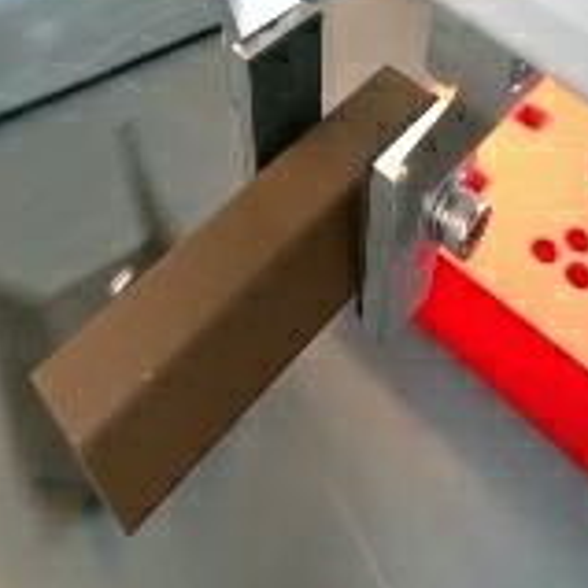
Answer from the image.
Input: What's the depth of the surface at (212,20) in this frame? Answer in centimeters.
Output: around 52.0 centimeters
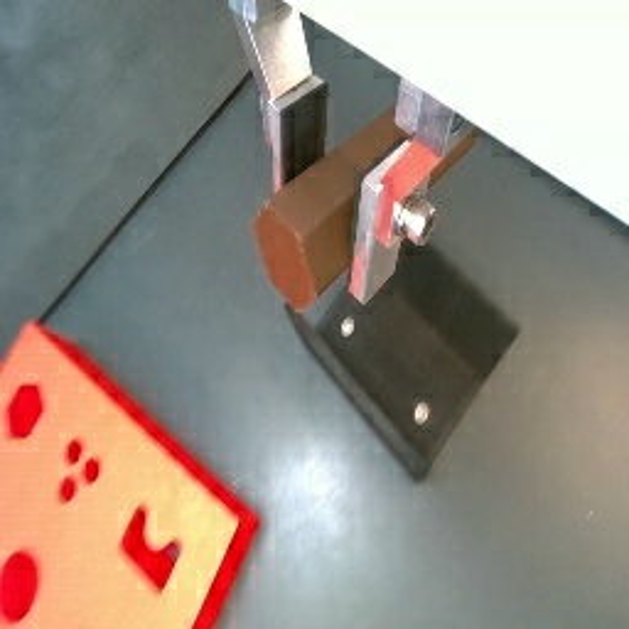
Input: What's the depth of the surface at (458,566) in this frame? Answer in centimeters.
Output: around 26.5 centimeters
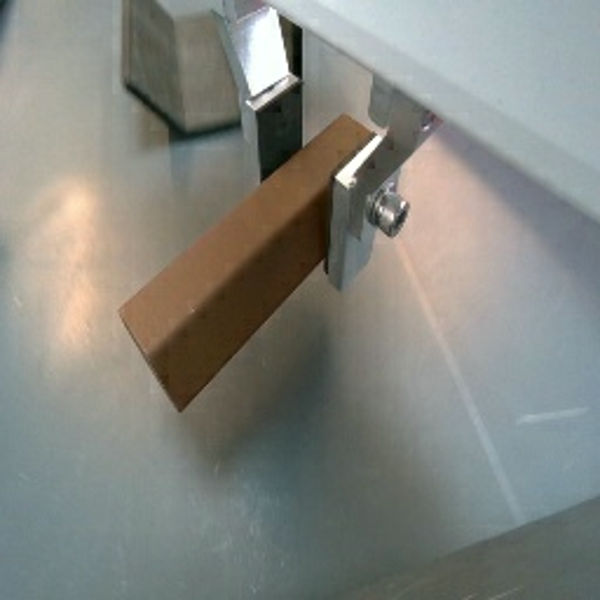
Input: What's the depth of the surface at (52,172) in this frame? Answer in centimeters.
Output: around 22.6 centimeters
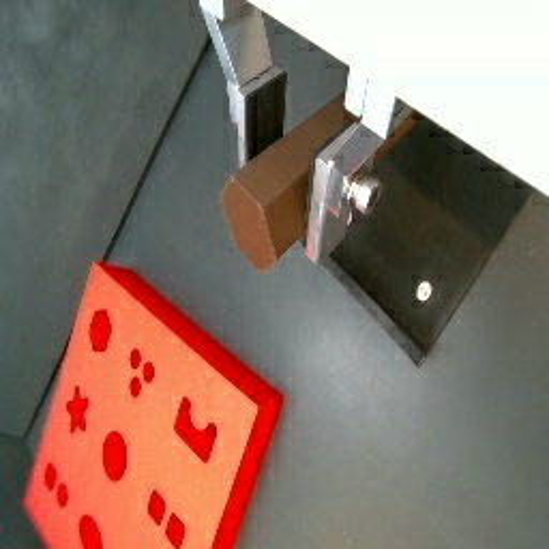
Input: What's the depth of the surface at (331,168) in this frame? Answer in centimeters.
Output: around 10.7 centimeters
